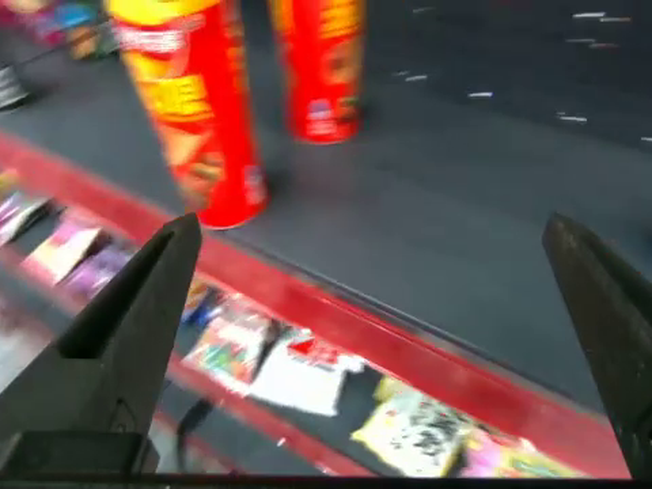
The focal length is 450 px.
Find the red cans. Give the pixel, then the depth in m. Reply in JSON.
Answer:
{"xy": [194, 109], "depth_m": 0.284}

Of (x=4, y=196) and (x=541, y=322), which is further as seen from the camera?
(x=4, y=196)

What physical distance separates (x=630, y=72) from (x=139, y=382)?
19.48 inches

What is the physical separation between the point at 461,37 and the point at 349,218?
0.843 feet

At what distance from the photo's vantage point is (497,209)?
0.380m

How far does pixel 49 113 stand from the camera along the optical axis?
0.517m

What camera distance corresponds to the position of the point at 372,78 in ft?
1.745

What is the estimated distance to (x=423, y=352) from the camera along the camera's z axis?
0.295 metres

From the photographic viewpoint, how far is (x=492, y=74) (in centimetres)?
48.1

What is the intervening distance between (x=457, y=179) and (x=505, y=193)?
4.4 centimetres

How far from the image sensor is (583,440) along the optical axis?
0.263 meters

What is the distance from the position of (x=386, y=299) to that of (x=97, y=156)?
334mm

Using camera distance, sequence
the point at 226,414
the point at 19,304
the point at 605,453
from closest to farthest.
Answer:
1. the point at 605,453
2. the point at 226,414
3. the point at 19,304

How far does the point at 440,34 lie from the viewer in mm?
489

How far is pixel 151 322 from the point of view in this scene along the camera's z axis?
9.3 cm

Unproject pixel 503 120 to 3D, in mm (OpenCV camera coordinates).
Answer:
(192, -135, 479)

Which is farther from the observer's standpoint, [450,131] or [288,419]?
[288,419]

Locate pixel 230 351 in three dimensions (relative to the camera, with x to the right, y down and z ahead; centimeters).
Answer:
(-16.1, 17.9, 75.3)
